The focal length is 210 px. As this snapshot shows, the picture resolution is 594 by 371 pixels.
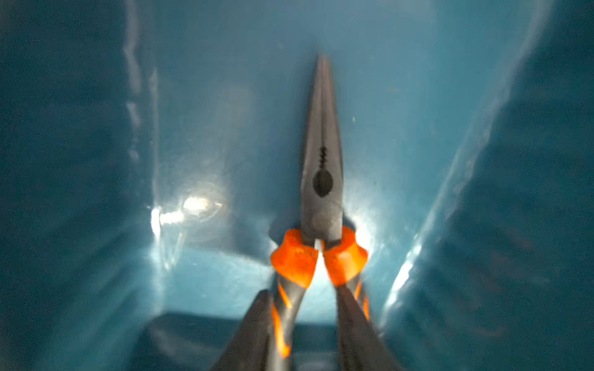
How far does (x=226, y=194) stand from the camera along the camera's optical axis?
0.298ft

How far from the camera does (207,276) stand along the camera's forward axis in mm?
106

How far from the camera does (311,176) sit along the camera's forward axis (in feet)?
0.262

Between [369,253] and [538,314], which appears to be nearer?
[538,314]

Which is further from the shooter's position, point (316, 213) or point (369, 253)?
point (369, 253)

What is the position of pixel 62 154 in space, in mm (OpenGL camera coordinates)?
(-62, 7, -55)

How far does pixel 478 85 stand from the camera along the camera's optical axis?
84 mm

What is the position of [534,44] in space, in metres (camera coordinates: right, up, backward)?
(0.088, 0.049, -0.078)

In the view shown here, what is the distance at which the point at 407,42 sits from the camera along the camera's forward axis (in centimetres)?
7.6

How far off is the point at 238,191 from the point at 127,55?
0.056 m

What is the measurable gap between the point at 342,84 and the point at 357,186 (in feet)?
0.134

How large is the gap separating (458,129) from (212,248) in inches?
4.83

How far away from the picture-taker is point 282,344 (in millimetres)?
97

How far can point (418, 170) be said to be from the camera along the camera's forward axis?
3.77 inches

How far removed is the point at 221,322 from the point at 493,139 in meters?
0.161

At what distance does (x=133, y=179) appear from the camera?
0.080 metres

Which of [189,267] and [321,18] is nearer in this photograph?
[321,18]

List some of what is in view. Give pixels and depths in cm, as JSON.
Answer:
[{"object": "storage box", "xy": [401, 112], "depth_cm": 8.5}, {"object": "long-nose pliers", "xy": [321, 180], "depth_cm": 8.2}]
